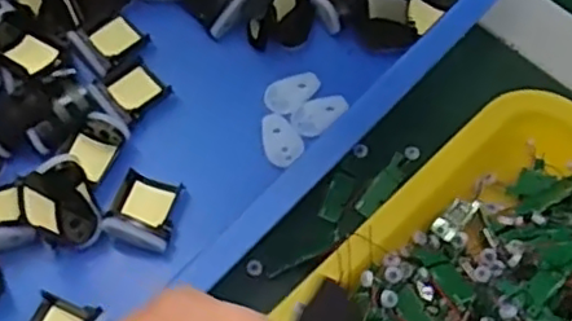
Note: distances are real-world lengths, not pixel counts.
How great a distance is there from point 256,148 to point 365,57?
0.304ft

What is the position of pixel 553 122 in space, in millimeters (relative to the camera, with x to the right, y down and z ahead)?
(151, -22, 419)

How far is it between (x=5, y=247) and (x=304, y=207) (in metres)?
0.16

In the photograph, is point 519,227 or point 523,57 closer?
point 519,227

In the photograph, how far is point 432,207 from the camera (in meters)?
0.40

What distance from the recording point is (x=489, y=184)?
1.381 ft

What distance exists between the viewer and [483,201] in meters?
0.42

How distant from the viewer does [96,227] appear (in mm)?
405

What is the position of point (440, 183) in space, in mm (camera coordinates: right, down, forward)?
(84, 12, 403)

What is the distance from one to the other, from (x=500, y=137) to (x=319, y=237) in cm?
11.7

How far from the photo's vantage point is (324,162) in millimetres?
397

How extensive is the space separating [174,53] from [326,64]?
0.10m

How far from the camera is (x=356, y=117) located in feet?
1.35

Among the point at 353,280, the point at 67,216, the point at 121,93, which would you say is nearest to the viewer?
the point at 353,280

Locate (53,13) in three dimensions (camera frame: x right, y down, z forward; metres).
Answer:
(-0.148, -0.094, 0.483)

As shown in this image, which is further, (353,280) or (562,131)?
(562,131)

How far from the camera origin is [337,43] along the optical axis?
475 mm

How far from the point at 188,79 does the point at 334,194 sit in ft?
0.40

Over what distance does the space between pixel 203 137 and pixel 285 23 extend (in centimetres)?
9.0

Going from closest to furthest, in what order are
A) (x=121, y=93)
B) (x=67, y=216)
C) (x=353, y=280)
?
(x=353, y=280) → (x=67, y=216) → (x=121, y=93)

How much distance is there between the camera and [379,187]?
42.7cm

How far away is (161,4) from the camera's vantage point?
1.613ft

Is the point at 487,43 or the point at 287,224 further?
the point at 487,43
